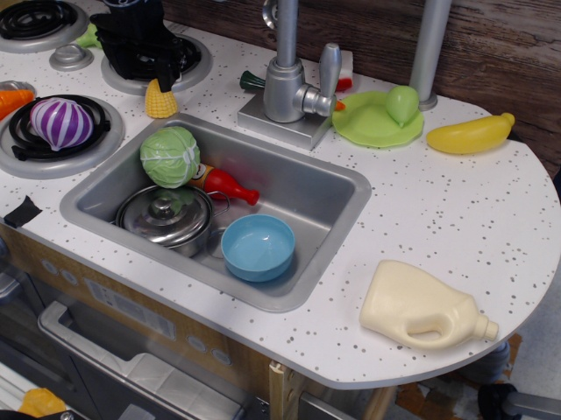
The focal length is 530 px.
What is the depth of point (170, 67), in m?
0.536
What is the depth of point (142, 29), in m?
0.514
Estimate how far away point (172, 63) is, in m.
0.536
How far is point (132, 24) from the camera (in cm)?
50.4
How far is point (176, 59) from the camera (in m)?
0.533
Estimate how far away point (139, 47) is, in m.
0.541
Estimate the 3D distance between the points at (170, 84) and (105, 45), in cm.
7.5
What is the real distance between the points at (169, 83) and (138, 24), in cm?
7.1
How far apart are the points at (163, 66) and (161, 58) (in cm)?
0.9
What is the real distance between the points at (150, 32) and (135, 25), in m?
0.023
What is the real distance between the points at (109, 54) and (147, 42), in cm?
6.1
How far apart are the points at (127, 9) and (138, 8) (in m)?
0.015
